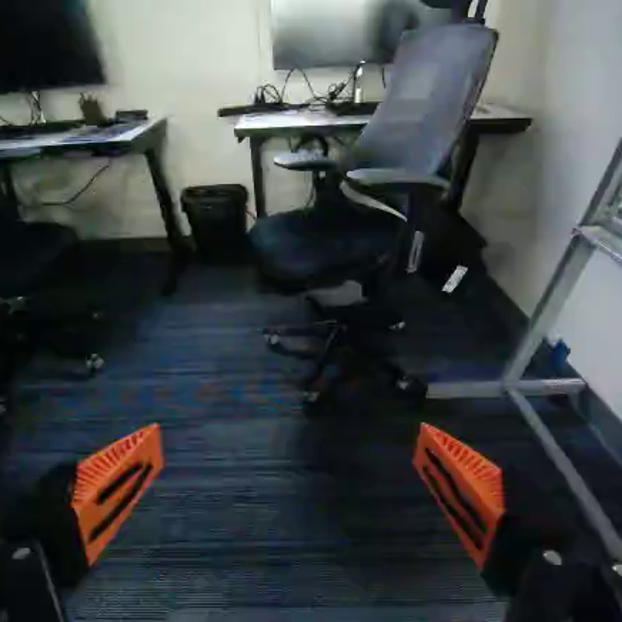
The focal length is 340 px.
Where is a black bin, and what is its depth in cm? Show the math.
Position in the image: (216, 223)
Opposite edges: (213, 186), (213, 264)
Apparent span = 264 - 186 = 78 px
Real span ≈ 44.9 cm
Distance = focal length * real span / apparent span = 340 * 44.9 / 78 = 195.7 cm
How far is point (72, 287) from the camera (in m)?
2.001
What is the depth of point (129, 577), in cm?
88.9
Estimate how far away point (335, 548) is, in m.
0.919
